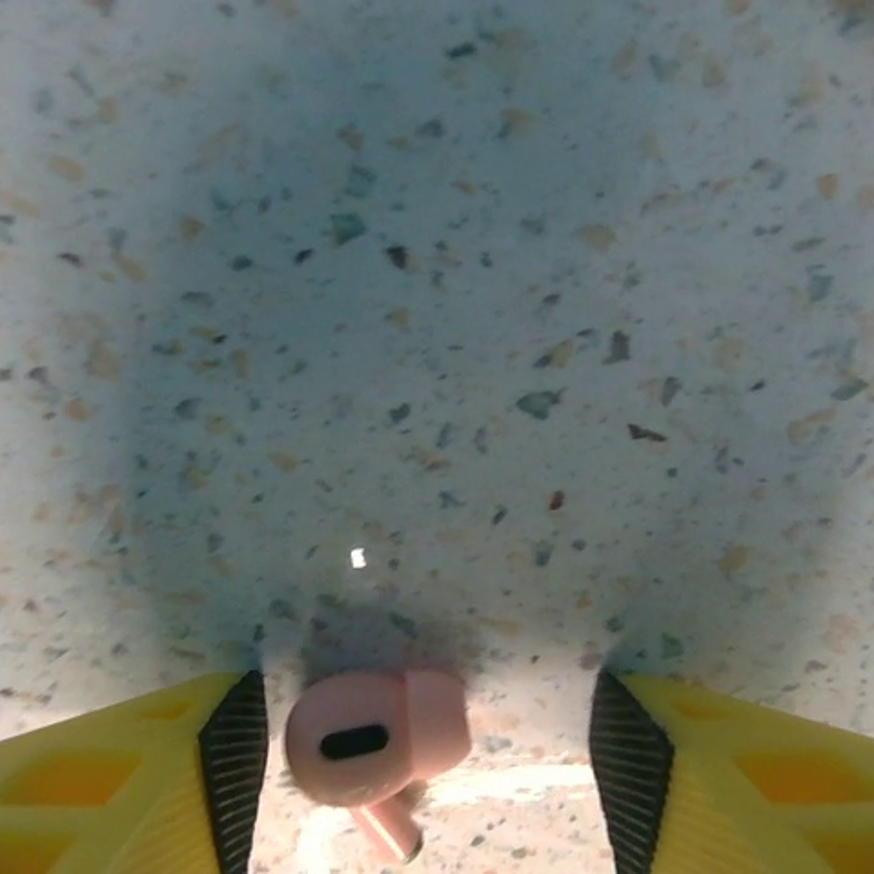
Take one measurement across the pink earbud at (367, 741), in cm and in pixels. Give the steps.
Real size ≈ 1.9 cm
Opposite edges: (296, 706), (436, 775)
Size in the image = √((436 - 296)² + (775 - 706)²) = 156 px
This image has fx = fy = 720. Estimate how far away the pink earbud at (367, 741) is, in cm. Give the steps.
Depth = focal length · real size / size in the image = 720 · 1.9 / 156 = 8.8 cm
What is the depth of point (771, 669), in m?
0.087
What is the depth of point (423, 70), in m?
0.064
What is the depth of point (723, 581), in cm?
8.2
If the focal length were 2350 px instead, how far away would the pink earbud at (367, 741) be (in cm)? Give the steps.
Depth = focal length · real size / size in the image = 2350 · 1.9 / 156 = 28.6 cm
